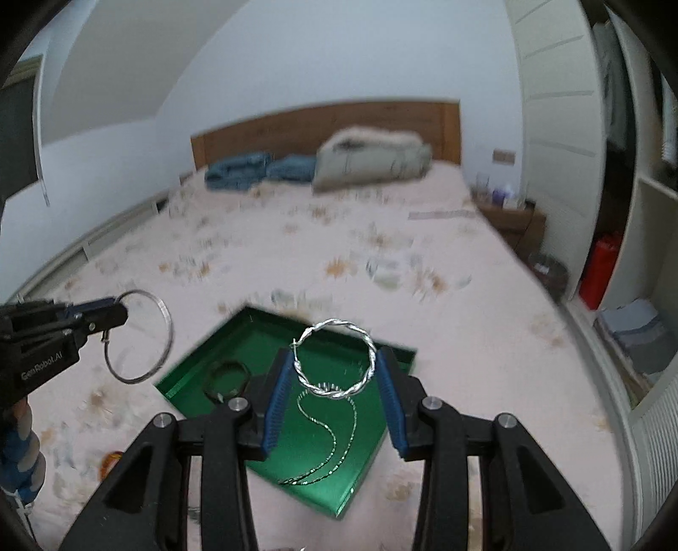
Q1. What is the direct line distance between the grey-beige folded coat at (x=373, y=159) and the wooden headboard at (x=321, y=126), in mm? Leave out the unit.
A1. 593

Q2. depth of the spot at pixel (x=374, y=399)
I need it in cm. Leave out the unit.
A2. 28.9

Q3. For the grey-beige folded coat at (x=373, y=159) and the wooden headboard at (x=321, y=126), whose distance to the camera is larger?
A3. wooden headboard

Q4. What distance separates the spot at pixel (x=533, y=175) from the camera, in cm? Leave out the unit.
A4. 114.3

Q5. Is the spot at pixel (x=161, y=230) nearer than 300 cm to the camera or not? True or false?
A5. True

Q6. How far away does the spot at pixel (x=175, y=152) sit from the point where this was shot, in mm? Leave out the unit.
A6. 1634

